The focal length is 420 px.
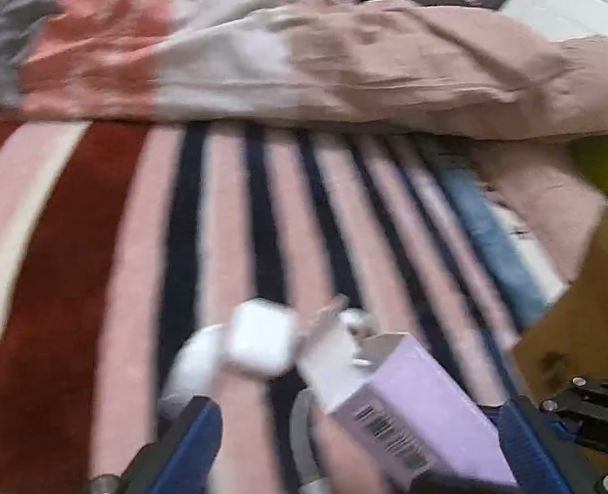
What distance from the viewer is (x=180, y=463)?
86 mm

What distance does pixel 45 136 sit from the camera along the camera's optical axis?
350 mm

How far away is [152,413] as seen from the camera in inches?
8.22

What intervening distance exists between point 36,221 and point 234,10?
1.083 ft

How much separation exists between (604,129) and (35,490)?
0.869 meters

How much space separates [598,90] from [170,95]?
0.647 meters

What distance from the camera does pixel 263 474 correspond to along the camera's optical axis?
20.6 centimetres

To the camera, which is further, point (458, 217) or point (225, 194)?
point (458, 217)

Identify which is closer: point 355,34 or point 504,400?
point 504,400

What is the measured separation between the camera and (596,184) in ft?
2.155

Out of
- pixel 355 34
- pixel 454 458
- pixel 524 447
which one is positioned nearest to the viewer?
pixel 524 447

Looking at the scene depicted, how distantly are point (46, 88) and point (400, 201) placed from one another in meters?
0.433

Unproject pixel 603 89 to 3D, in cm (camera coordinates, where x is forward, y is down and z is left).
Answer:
(52.6, -28.6, -48.8)

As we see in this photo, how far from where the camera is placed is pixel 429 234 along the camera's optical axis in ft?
1.496

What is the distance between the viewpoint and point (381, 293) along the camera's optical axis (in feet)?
1.158

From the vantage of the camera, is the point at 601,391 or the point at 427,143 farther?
the point at 427,143

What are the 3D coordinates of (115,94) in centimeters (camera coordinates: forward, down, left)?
(39.5, -16.7, 20.7)

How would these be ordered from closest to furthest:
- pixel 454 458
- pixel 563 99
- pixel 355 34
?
pixel 454 458 → pixel 355 34 → pixel 563 99

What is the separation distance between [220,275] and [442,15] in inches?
21.01

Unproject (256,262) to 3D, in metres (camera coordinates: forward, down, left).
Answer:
(0.329, 0.012, 0.038)

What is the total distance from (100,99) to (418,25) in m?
0.438

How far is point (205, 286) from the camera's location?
0.958ft

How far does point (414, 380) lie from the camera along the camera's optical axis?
152 millimetres
